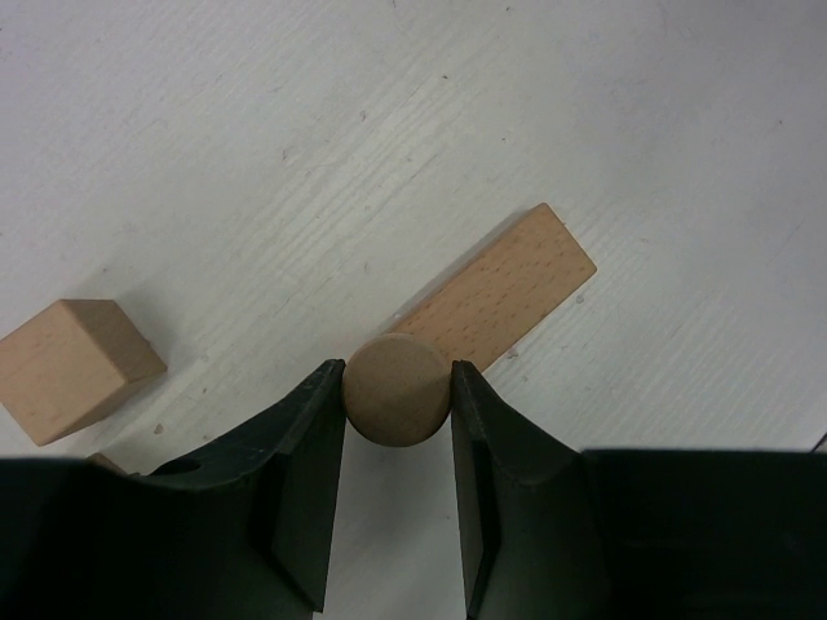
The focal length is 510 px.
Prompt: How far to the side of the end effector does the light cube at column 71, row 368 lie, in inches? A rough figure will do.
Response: 3 in to the left

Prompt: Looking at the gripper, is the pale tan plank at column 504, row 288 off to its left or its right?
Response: right

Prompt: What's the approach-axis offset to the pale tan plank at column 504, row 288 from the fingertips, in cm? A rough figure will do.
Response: 4 cm

